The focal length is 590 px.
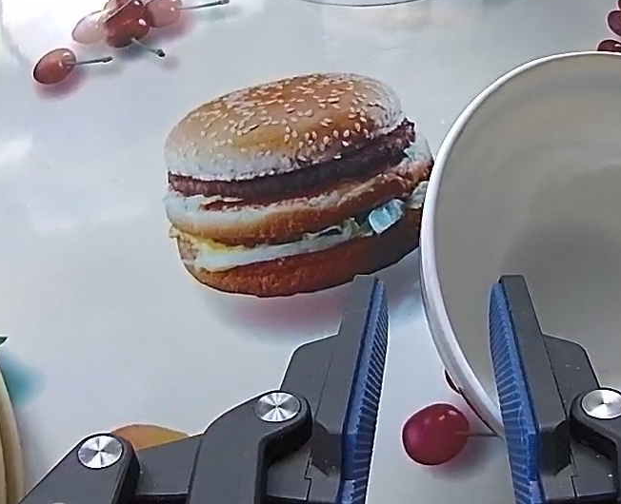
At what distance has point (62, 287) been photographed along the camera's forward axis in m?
0.182

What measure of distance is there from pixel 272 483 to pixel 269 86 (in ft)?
0.547

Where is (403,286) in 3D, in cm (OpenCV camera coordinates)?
(2.9, 1.1, 18.5)

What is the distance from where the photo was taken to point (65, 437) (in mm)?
164

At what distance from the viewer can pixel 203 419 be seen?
0.169 meters

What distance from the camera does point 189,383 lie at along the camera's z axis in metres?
0.173

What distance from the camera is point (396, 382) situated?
0.174 meters

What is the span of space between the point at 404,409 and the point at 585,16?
0.196m

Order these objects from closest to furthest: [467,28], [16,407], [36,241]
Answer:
[16,407] → [36,241] → [467,28]

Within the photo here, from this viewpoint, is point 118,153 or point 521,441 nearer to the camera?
point 521,441

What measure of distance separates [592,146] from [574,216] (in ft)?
0.064

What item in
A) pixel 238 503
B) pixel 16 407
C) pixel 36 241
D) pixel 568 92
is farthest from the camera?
pixel 36 241

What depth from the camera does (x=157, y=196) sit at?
19.5cm

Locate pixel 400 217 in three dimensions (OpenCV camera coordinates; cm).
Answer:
(3.0, -1.2, 19.4)

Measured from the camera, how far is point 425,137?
0.206m

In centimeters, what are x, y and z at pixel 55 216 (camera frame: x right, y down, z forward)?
(-9.0, -0.9, 19.1)

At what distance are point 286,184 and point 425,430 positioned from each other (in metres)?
0.092

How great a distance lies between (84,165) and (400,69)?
12.6 centimetres

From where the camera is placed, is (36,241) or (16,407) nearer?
(16,407)

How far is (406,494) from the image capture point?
0.161m

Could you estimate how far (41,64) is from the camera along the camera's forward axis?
0.704ft

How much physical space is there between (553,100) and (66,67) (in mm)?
184
